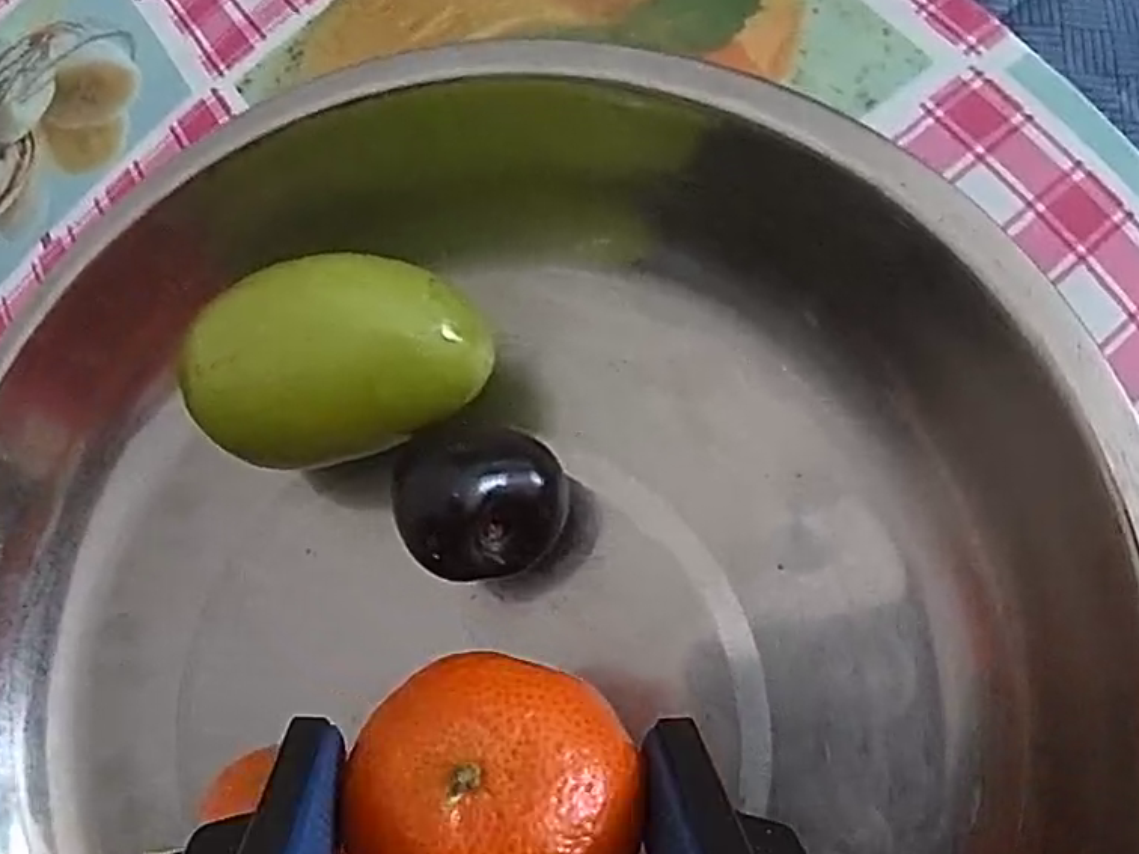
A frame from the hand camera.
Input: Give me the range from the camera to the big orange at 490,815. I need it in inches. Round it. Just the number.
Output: 4
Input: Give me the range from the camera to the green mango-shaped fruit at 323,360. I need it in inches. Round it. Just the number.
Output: 6
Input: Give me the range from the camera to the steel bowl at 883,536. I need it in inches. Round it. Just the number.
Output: 5
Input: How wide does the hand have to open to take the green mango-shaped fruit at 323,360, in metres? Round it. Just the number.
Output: 0.03
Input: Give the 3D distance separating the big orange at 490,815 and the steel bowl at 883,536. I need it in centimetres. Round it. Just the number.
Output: 8
